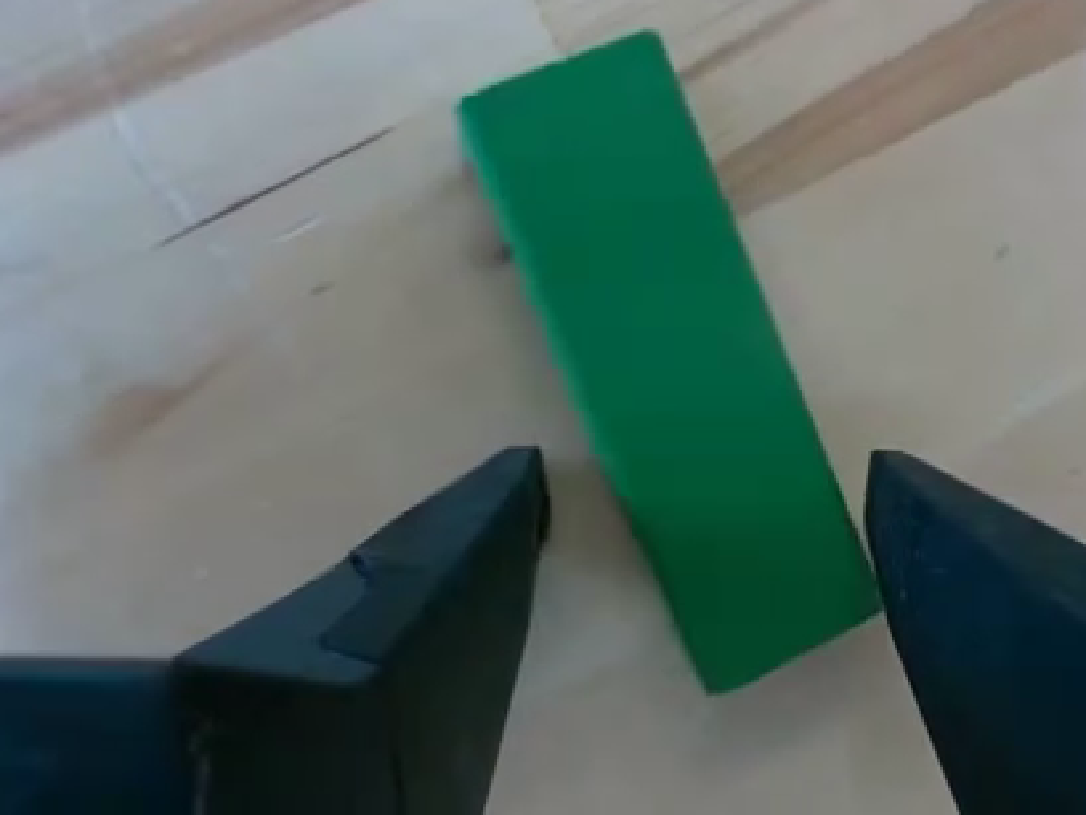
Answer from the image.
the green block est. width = 23 millimetres
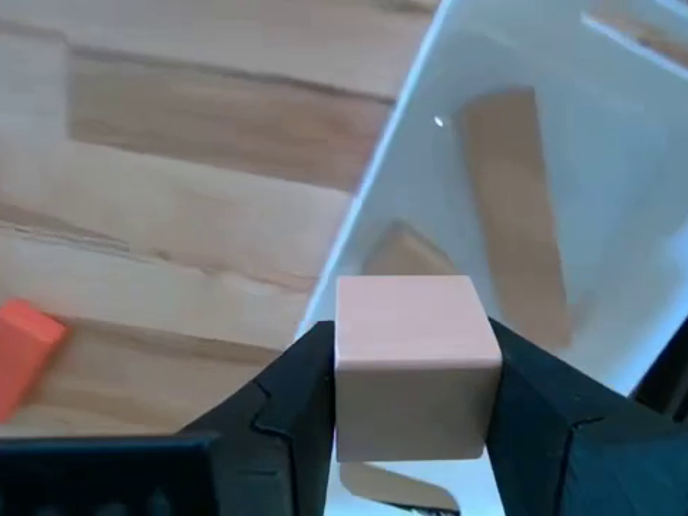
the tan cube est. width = 30 millimetres
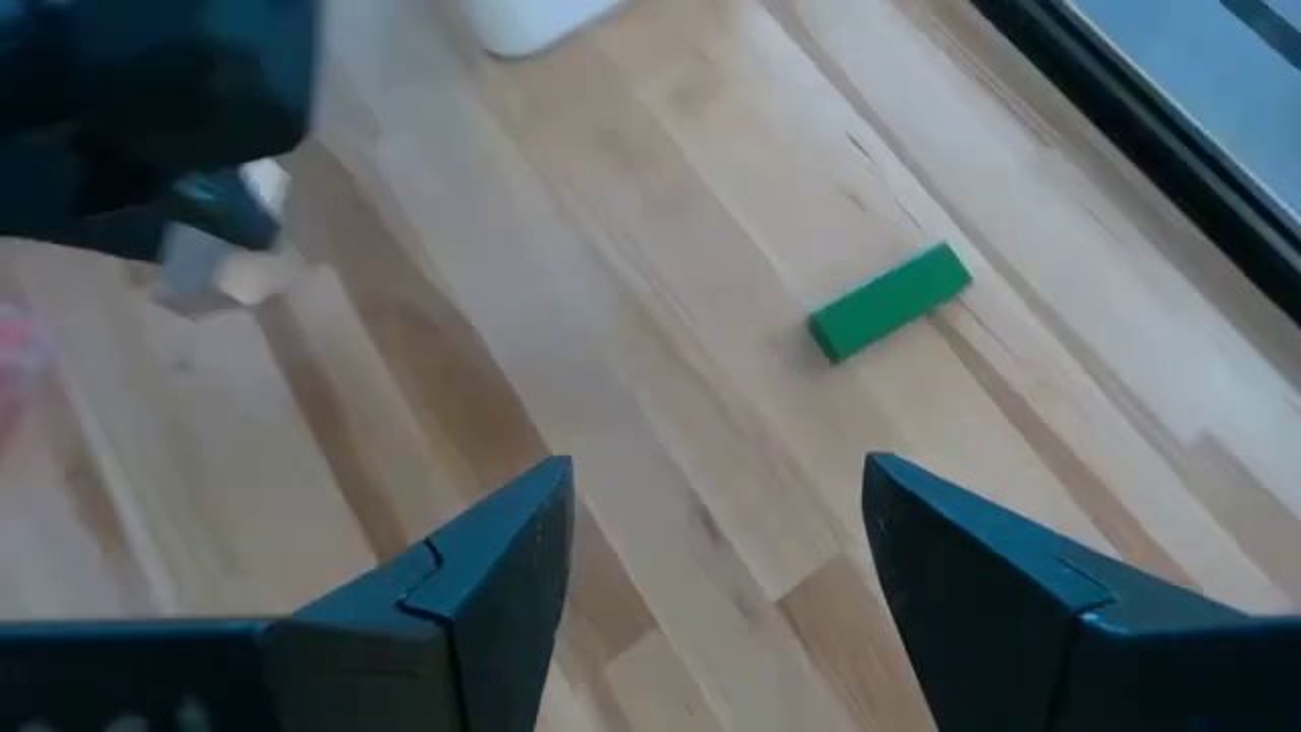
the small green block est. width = 23 millimetres
